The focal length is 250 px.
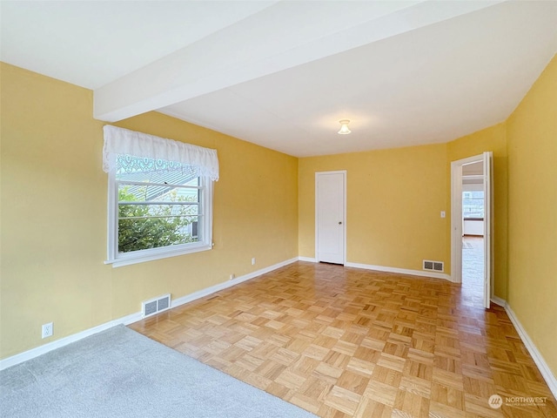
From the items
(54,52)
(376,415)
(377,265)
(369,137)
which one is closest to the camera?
(376,415)

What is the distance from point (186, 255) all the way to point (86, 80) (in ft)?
7.14

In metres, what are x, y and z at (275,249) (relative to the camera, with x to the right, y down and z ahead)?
(-0.06, 0.83, 5.21)

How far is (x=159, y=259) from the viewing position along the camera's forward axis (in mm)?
3109

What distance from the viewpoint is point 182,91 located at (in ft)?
6.17

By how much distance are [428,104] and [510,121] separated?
4.09ft

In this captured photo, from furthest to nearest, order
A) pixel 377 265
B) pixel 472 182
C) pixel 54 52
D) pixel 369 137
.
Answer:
pixel 472 182
pixel 377 265
pixel 369 137
pixel 54 52

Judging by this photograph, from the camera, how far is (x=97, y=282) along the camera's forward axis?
2570 mm

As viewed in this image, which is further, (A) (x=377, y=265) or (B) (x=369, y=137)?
(A) (x=377, y=265)

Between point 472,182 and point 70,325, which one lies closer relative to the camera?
point 70,325

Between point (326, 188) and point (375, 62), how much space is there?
3.82 meters

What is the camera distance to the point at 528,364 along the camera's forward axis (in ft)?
6.82

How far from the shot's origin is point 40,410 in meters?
1.62

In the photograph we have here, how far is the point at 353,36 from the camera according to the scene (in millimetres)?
1246

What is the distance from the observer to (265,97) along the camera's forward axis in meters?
2.56

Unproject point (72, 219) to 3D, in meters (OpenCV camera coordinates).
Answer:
(-1.94, 0.10, 2.39)

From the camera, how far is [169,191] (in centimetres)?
329

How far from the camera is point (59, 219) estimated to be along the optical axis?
2309 mm

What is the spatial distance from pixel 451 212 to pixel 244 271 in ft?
12.0

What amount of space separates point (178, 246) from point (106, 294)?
0.96m

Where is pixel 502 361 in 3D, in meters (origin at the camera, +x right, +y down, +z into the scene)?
(1.86, 1.27, 2.12)

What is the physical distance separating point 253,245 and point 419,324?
2762 mm

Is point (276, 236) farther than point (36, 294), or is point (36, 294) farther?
point (276, 236)
